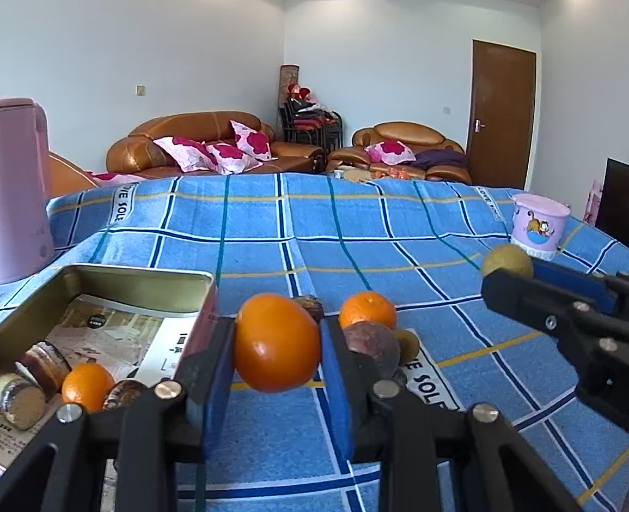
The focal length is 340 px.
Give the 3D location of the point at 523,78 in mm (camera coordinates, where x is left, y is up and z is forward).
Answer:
(-2743, 2184, 3188)

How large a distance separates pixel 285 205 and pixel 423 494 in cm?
43.4

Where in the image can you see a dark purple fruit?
(372,347)

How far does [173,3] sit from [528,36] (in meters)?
4.189

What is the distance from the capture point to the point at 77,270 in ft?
0.803

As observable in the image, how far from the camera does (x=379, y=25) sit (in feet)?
11.684

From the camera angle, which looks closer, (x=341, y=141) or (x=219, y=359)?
(x=219, y=359)

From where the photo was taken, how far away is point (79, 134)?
6.068 feet

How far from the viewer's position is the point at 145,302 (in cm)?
26.5

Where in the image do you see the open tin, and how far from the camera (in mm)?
[80, 284], 253 mm

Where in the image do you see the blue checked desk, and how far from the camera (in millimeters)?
(396, 262), 401 millimeters

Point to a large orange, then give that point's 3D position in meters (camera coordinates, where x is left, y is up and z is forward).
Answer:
[276,342], at (0.012, -0.029, 0.107)

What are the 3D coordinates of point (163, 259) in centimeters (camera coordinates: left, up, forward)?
(17.5, -0.5, 35.9)

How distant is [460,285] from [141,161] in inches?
90.96

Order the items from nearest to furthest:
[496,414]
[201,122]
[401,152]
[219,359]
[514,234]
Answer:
1. [496,414]
2. [219,359]
3. [514,234]
4. [201,122]
5. [401,152]

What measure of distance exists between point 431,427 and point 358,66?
459.0 centimetres

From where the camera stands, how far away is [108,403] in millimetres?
143

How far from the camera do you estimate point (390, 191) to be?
0.516 meters

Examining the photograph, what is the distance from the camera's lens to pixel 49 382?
15.2 centimetres

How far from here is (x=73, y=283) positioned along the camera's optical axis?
9.74 inches

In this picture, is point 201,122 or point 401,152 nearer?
point 201,122
